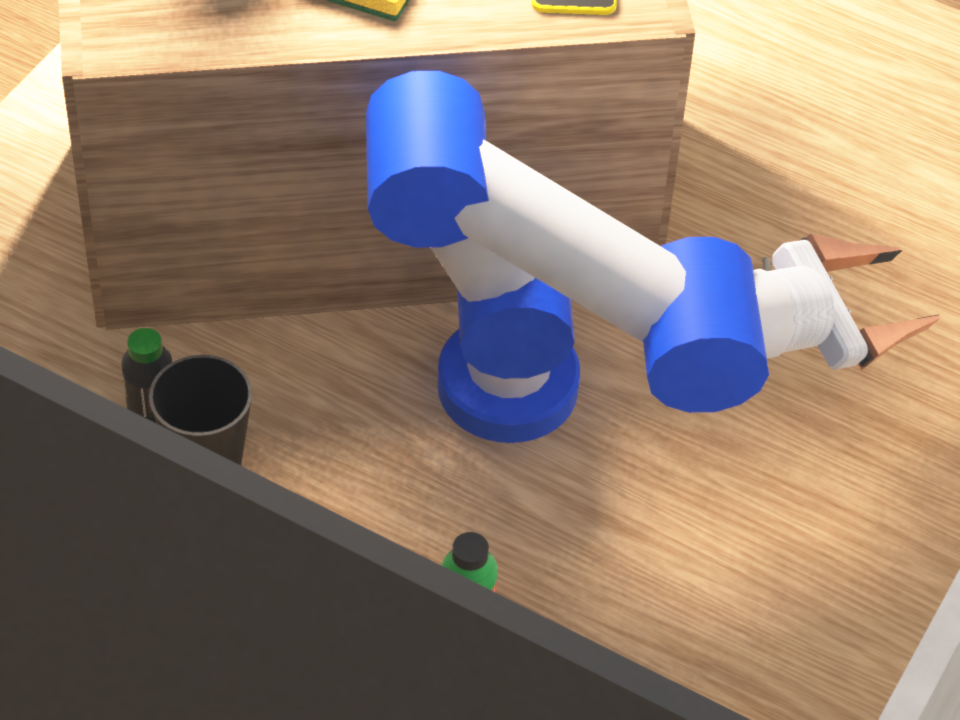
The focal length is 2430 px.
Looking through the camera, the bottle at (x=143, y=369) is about 215 cm away.
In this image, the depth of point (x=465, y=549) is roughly 201 cm.
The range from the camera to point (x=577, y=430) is 222 cm.
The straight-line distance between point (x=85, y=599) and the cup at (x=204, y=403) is 38 cm.
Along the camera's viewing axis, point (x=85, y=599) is 182 cm out.
